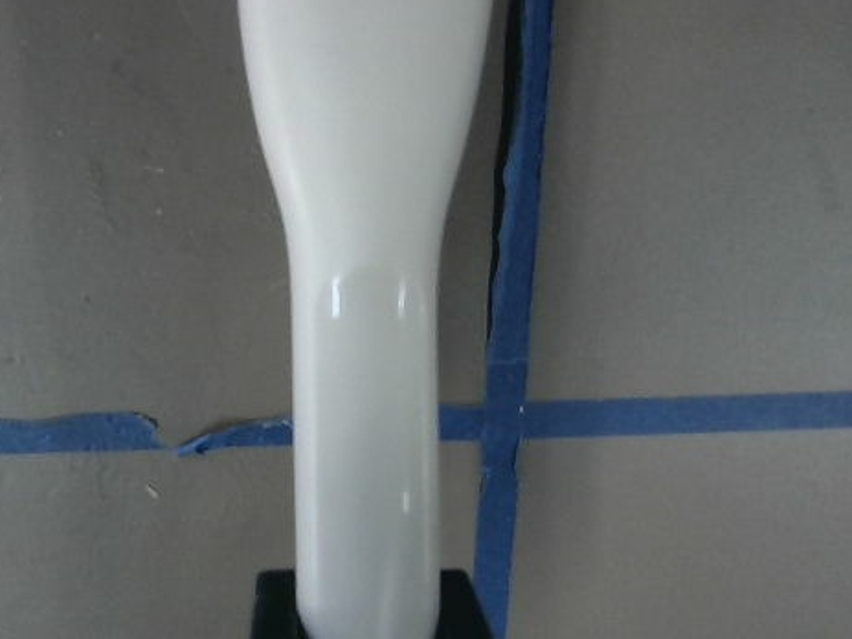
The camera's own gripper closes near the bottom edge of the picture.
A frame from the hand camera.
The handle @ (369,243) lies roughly 7.7 cm from the fingertips.
